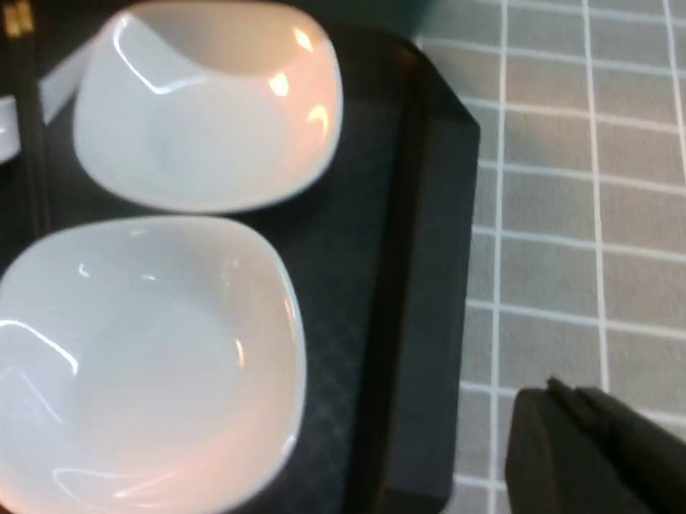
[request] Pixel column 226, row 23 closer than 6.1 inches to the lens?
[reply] no
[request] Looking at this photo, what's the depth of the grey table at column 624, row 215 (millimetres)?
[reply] roughly 341 millimetres
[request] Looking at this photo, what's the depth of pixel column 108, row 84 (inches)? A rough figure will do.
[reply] roughly 14 inches
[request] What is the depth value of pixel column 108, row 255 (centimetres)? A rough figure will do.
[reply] roughly 30 centimetres
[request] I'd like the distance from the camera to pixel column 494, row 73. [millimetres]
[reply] roughly 390 millimetres
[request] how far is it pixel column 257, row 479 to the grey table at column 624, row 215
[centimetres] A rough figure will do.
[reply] roughly 23 centimetres
